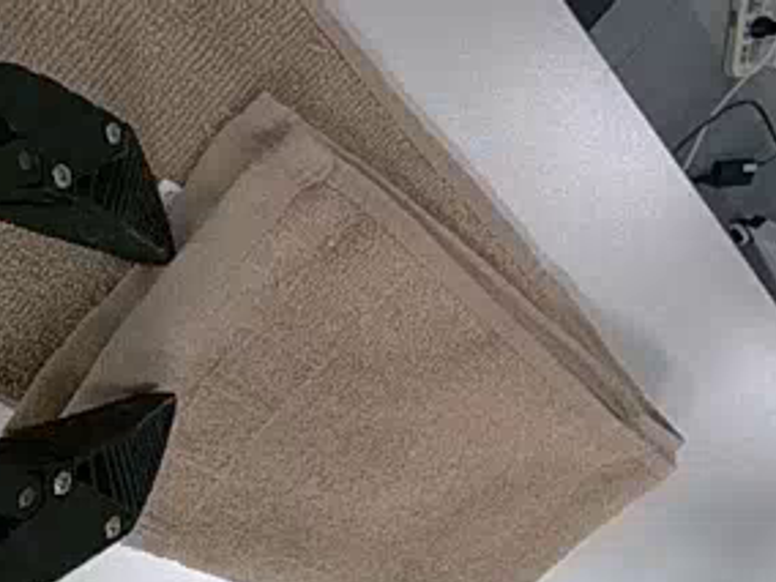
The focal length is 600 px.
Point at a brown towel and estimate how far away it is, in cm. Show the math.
Position in the image: (413, 444)
Opposite edges: (218, 572), (479, 260)
Apparent span = √((479 − 218)² + (572 − 260)²) = 407 px
Physical span ≈ 18.2 cm
Distance = focal length × physical span / apparent span = 600 × 18.2 / 407 = 26.8 cm
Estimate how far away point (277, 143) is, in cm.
18.8
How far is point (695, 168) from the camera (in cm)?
123.1
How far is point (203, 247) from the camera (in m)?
0.19
